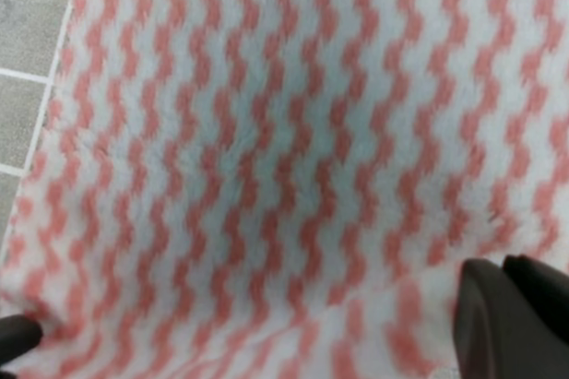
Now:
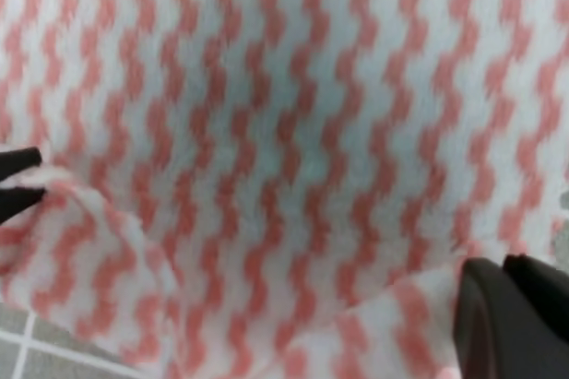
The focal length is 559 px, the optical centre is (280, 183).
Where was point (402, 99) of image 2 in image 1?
[445, 86]
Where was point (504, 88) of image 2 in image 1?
[538, 76]
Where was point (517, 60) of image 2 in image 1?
[550, 51]
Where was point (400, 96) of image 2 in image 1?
[443, 84]
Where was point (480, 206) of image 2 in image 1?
[516, 181]
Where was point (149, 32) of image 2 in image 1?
[216, 30]
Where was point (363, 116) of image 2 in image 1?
[409, 102]
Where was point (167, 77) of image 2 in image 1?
[231, 69]
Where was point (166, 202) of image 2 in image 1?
[230, 179]
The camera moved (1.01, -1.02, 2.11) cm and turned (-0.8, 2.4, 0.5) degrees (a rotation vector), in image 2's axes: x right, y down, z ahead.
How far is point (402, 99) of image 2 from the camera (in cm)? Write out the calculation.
Same point in image 1: (445, 86)
Lens distortion: small
Without the rotation = (445, 86) rotated by (0.8, -2.4, -0.5) degrees = (419, 78)
Parallax in y = 78 − 99 = -21 px
Pixels from centre = 78 − 183 = -105 px
Depth = (focal length × move down − pixels from centre × move ahead) / parallax = (559 × (-1.02) − (-105) × 2.11) / (-21) = (-570.18 − (-221.55)) / (-21) = -348.63 / (-21) = 16.6 cm
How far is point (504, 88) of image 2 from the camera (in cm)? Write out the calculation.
Same point in image 1: (538, 76)
Lens distortion: small
Without the rotation = (538, 76) rotated by (0.8, -2.4, -0.5) degrees = (510, 68)
Parallax in y = 68 − 88 = -20 px
Pixels from centre = 68 − 183 = -115 px
Depth = (focal length × move down − pixels from centre × move ahead) / parallax = (559 × (-1.02) − (-115) × 2.11) / (-20) = (-570.18 − (-242.65)) / (-20) = -327.53 / (-20) = 16.4 cm
